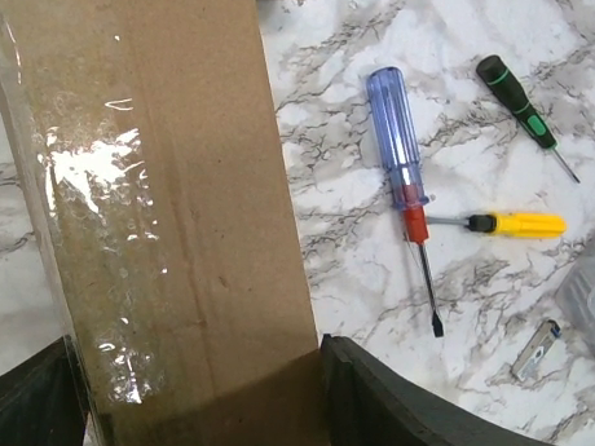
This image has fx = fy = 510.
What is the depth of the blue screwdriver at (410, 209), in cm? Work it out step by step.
Physical span ≈ 19.4 cm
Edges: (382, 69), (437, 336)
Apparent span = √((437 − 382)² + (336 − 69)²) = 273 px
Depth = focal length × physical span / apparent span = 510 × 19.4 / 273 = 36.2 cm
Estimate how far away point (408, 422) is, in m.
0.08
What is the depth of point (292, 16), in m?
0.33
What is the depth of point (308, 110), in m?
0.33
